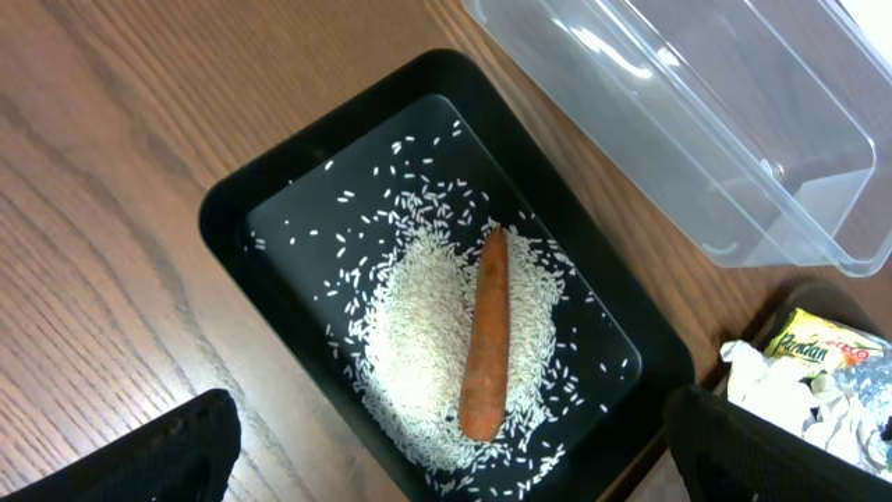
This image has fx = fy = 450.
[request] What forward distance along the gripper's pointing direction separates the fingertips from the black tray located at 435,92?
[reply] 25.0 cm
